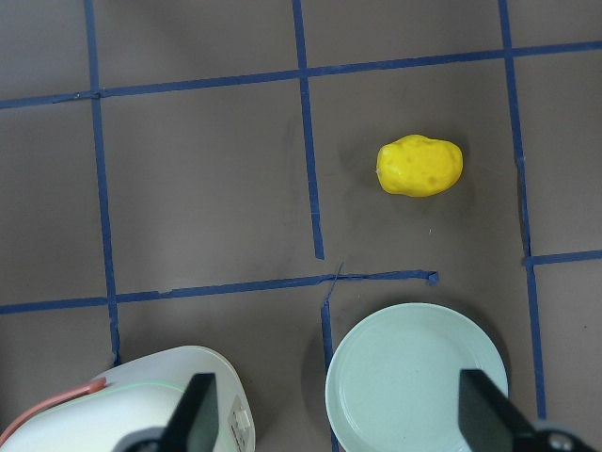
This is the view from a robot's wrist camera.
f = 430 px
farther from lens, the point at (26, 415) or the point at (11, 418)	The point at (11, 418)
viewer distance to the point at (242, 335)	504 mm
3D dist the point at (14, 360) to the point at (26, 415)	186 mm
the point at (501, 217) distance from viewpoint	499 mm
